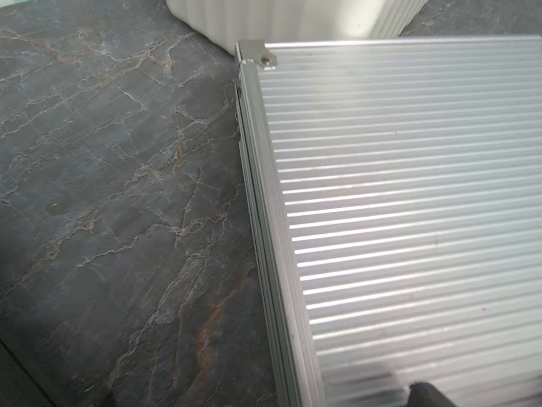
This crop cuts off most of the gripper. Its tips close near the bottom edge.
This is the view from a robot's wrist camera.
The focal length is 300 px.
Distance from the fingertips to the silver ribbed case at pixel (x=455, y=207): 0.11 m.
